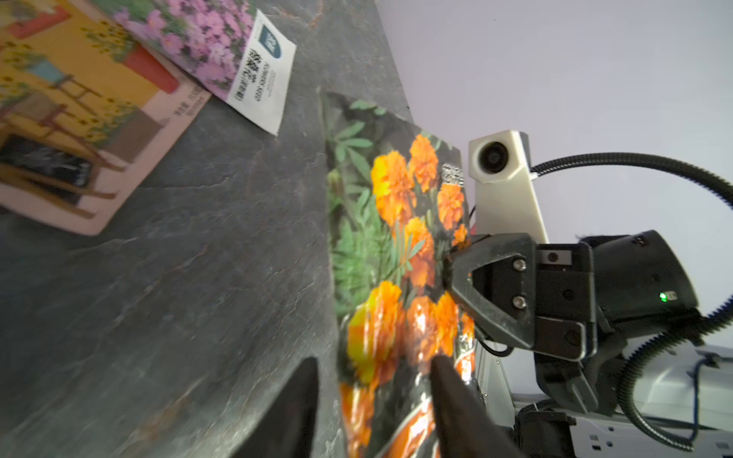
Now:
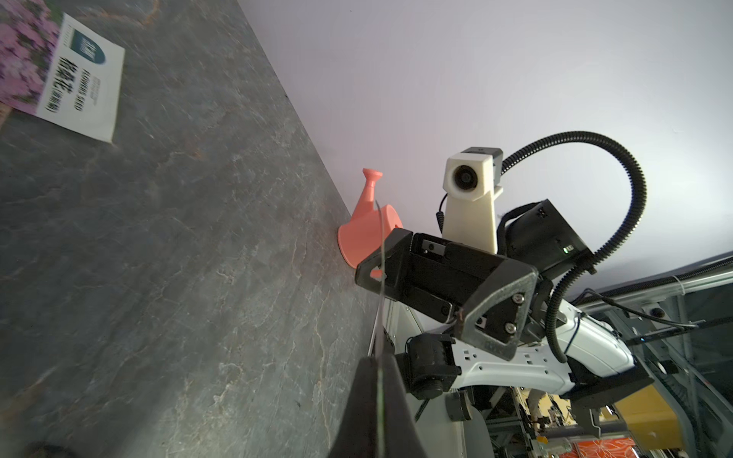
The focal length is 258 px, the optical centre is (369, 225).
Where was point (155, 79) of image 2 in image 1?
[313, 78]
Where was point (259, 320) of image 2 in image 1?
hidden
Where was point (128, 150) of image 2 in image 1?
[286, 146]
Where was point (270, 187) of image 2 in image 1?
hidden
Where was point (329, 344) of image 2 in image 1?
hidden
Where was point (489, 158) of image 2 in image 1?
moved
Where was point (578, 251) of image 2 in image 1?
moved
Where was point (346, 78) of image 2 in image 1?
[476, 93]
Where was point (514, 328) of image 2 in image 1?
moved
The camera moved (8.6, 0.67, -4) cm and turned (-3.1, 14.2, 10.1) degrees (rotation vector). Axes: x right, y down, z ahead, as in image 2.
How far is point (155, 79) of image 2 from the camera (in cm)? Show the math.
Match in image 1: (313, 78)
Lens distortion: small, but non-square pixels can throw off triangulation
Depth by eye ≈ 28.9 cm
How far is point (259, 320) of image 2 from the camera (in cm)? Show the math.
Match in image 1: hidden, so can't triangulate
Depth by eye ≈ 30.1 cm
